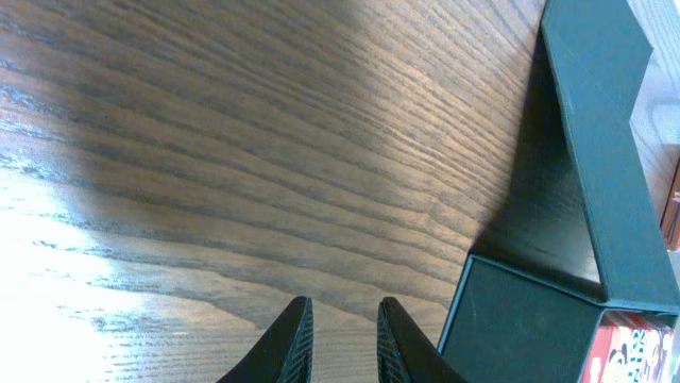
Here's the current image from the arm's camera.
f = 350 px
[request] Which one's further back, point (143, 181) or point (550, 186)?
[reply] Point (550, 186)
[request] Estimate the camera's range to point (587, 349).
[reply] Roughly 18 centimeters
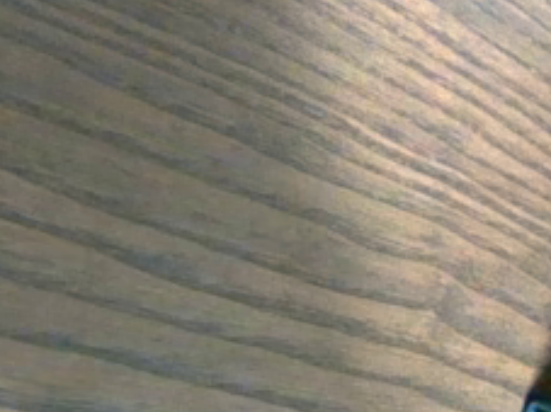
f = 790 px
[request] Which one's further back, point (74, 1) or point (326, 27)?
[reply] Point (326, 27)
[request] Estimate the camera's range to point (433, 168).
[reply] Roughly 20 centimeters
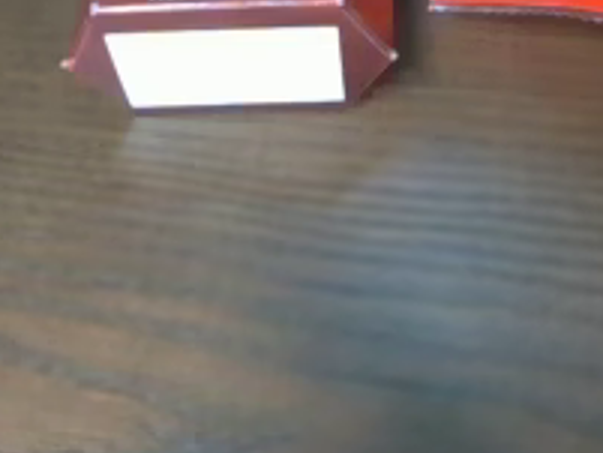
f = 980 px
[request] Which one's further back, point (214, 145) or point (553, 442)?
[reply] Point (214, 145)
[request] Estimate the camera's range to point (601, 430).
[reply] Roughly 20 centimeters
